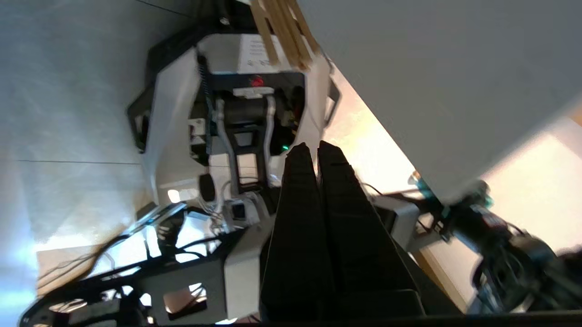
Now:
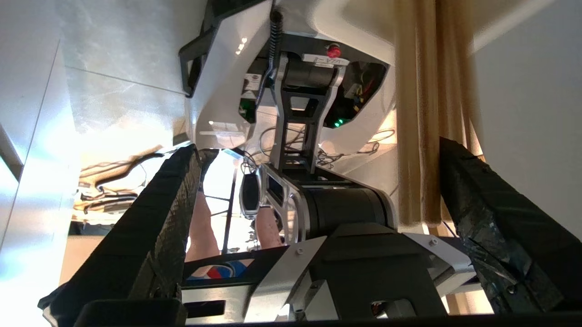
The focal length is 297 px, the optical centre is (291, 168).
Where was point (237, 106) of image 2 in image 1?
[189, 152]
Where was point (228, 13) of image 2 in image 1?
[163, 66]
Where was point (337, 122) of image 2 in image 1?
[283, 149]
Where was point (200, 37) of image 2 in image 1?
[144, 92]
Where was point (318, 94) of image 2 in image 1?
[257, 125]
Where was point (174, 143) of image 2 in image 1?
[138, 218]
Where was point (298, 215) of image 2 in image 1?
[257, 210]
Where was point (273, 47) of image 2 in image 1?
[206, 89]
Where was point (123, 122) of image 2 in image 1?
[81, 208]
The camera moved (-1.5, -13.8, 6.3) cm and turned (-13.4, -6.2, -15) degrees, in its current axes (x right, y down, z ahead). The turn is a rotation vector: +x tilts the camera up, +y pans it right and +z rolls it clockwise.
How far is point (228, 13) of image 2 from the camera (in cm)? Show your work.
In image 1: (163, 66)
Lens distortion: small
With the camera's turn undone = (163, 66) rotated by (13.4, 6.2, 15) degrees = (228, -44)
Disparity in y = -44 - 13 = -57 px
Pixels from centre = -44 - 168 = -212 px
Depth = (focal length * move down - pixels from centre * move ahead) / disparity = (297 * (-13.8) - (-212) * 6.3) / (-57) = (-4098.6 - (-1335.6)) / (-57) = -2763 / (-57) = 48.5 cm
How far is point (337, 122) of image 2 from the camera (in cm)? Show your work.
In image 1: (283, 149)
Lens distortion: small
With the camera's turn undone = (283, 149) rotated by (13.4, 6.2, 15) degrees = (330, 80)
Disparity in y = 80 - 122 = -42 px
Pixels from centre = 80 - 168 = -88 px
Depth = (focal length * move down - pixels from centre * move ahead) / disparity = (297 * (-13.8) - (-88) * 6.3) / (-42) = (-4098.6 - (-554.4)) / (-42) = -3544.2 / (-42) = 84.4 cm
